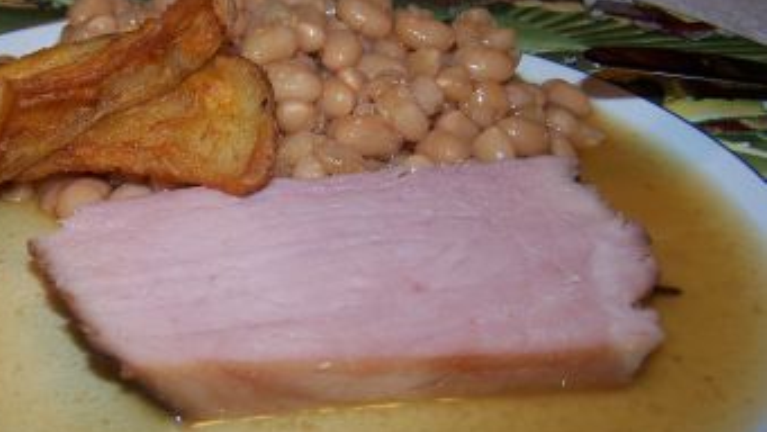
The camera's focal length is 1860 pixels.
The length of the pink ham slice is about 0.109 m.
In this photo, of the pile of beans and the pink ham slice, the one closer to the camera is the pink ham slice.
The camera sees the fried potato wedge seen at (109, 79) at a depth of 0.362 m.
